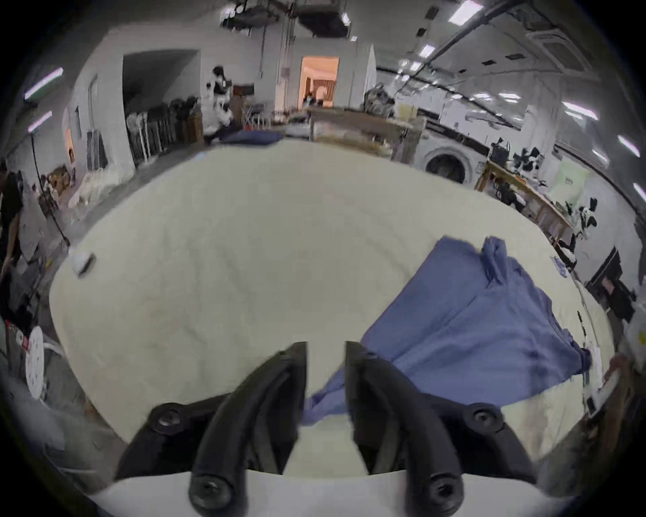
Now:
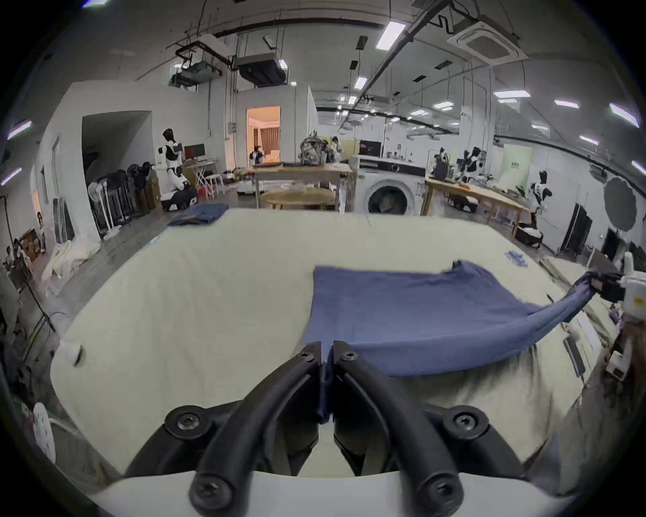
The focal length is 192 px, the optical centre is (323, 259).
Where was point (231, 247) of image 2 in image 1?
[293, 167]
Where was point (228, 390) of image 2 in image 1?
[286, 318]
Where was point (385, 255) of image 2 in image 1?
[454, 214]
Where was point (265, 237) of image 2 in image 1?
[331, 166]
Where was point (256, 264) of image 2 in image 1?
[324, 185]
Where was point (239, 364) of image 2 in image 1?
[305, 285]
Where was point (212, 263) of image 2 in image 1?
[272, 178]
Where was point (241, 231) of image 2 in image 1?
[303, 156]
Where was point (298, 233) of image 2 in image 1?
[366, 170]
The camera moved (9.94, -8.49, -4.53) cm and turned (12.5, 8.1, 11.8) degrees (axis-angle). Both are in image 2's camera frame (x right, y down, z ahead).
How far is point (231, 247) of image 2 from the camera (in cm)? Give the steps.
Same point in image 1: (293, 167)
Lens distortion: too large to triangulate
Estimated depth: about 59.1 cm
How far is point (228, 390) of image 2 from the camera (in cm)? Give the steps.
Same point in image 1: (286, 318)
Lens distortion: too large to triangulate
Estimated depth: about 23.8 cm
